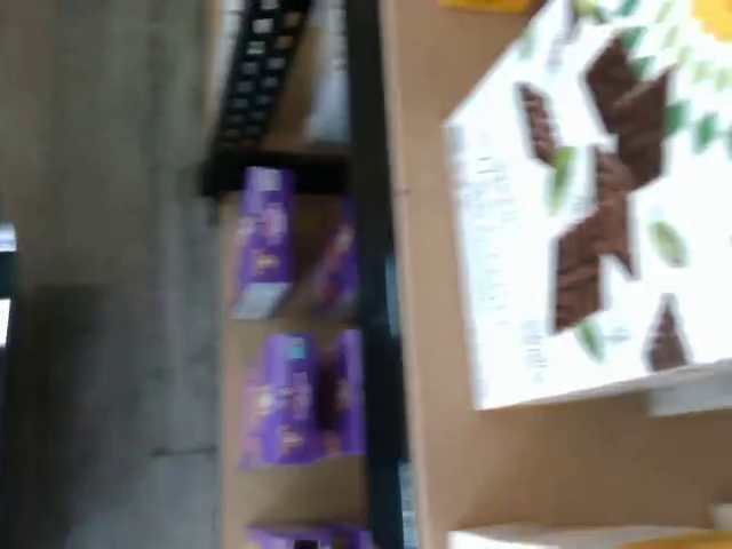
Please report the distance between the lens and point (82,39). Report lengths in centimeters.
107.6
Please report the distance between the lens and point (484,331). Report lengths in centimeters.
30.1
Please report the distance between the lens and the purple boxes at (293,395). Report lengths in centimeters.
74.3
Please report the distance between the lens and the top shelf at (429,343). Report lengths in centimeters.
31.0
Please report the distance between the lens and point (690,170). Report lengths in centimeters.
18.9
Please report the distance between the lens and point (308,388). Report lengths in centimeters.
75.1
